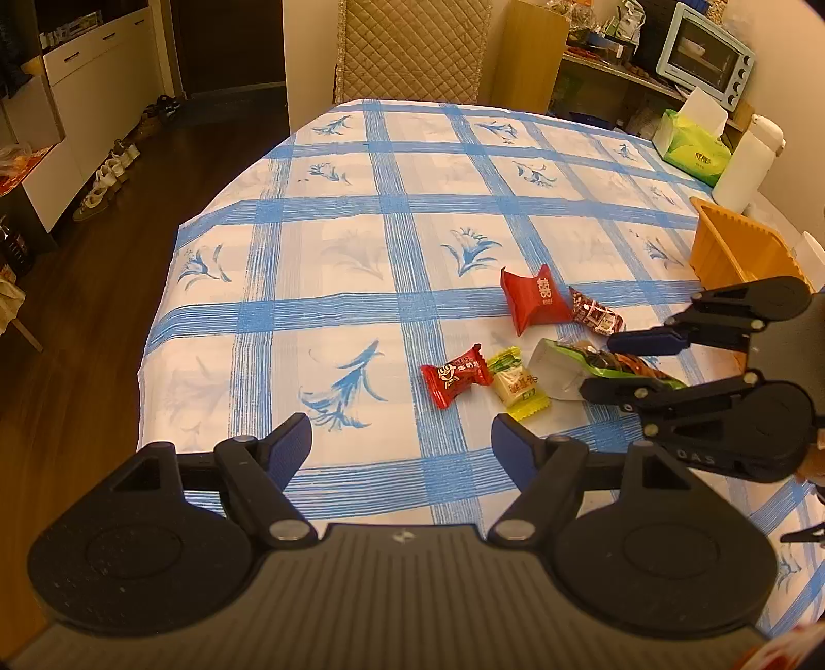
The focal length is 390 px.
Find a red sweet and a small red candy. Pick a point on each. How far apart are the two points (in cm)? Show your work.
Red sweet: pixel (534, 299), depth: about 24.8 cm
Small red candy: pixel (448, 380), depth: about 22.3 cm
Difference in the image plane: about 8.0 cm
Depth difference = 24.8 - 22.3 = 2.5 cm
Total distance = sqrt(difference in the image plane^2 + depth difference^2) = sqrt(8.0^2 + 2.5^2) = 8.4 cm
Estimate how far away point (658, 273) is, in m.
0.325
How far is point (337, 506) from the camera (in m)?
0.189
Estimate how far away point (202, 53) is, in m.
2.040
